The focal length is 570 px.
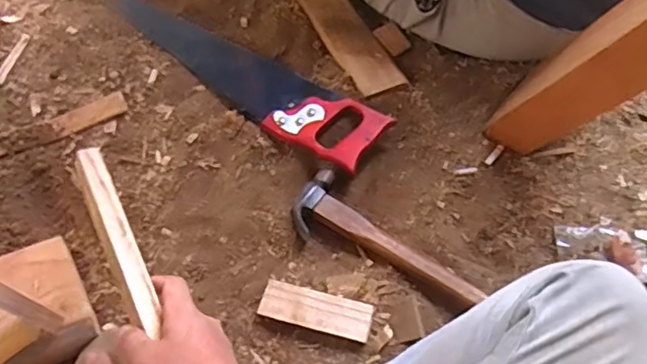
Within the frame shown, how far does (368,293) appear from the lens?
2.140ft

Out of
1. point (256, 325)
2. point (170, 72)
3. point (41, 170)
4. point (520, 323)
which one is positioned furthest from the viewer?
point (170, 72)

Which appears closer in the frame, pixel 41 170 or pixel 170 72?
pixel 41 170

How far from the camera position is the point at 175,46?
0.813 metres

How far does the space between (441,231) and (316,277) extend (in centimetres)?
16.3

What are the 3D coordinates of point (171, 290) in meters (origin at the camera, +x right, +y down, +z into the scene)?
(-0.124, 0.089, 0.461)

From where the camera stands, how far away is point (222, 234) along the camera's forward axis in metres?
0.677

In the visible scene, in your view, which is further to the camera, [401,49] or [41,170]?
[401,49]

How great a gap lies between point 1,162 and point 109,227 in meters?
0.308

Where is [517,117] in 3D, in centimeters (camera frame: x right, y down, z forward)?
(22.7, -7.5, 66.2)

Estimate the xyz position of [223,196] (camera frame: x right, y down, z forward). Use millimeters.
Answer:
(-124, 18, 702)

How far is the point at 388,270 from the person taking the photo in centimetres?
66.3

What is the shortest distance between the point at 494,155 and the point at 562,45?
0.160 meters

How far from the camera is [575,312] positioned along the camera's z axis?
16.77 inches

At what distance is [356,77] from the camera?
30.34 inches

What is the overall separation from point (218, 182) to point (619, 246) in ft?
1.592

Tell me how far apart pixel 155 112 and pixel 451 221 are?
0.409 meters

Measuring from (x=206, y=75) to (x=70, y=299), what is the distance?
1.151ft

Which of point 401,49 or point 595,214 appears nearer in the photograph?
point 595,214

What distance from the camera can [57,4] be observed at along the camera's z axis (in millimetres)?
845

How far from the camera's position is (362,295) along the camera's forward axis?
2.135 feet

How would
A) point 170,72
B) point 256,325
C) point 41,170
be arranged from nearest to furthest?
point 256,325 → point 41,170 → point 170,72

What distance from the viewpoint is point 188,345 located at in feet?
1.338
